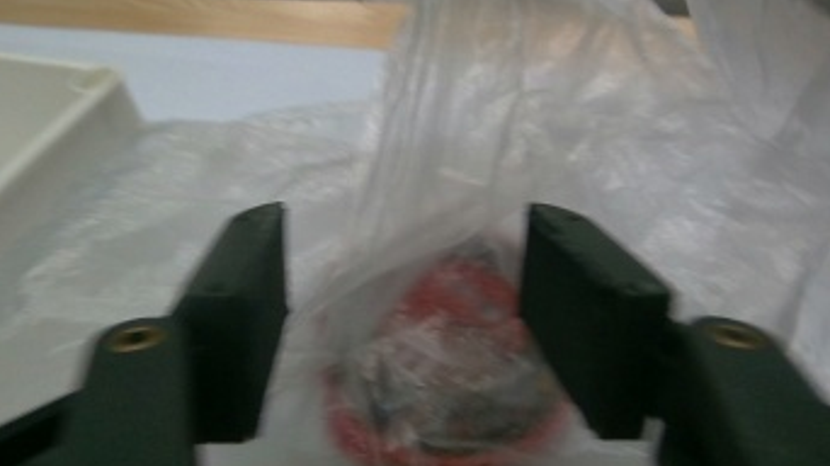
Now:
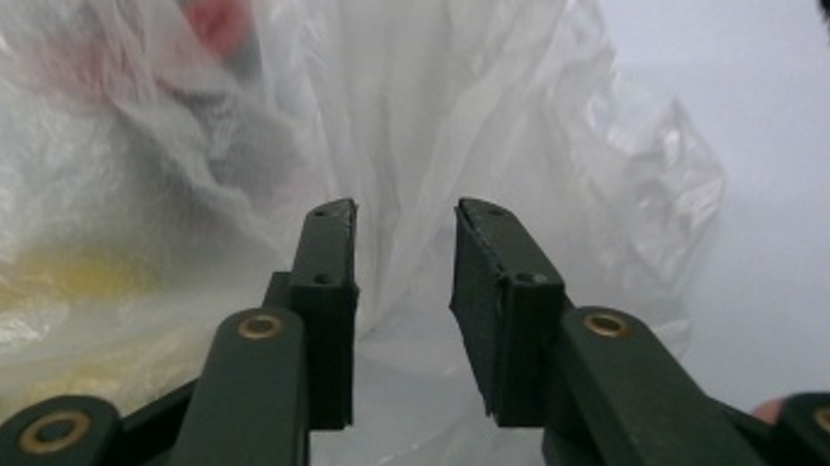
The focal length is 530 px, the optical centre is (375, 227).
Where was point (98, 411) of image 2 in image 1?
on the gripper
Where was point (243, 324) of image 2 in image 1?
on the gripper
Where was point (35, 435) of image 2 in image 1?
on the gripper
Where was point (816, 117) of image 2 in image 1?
out of view
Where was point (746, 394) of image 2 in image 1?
out of view
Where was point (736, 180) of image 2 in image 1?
out of view
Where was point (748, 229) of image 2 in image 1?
out of view
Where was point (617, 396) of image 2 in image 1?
on the gripper
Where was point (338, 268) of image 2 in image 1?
on the gripper
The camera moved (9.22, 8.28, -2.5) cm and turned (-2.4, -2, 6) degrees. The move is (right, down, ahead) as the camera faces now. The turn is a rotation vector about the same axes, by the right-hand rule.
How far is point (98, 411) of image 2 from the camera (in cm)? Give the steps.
Same point in image 1: it moves with the camera, so can't triangulate
Estimated depth: about 5.7 cm
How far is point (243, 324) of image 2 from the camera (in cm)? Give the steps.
Same point in image 1: it moves with the camera, so can't triangulate
Estimated depth: about 7.0 cm
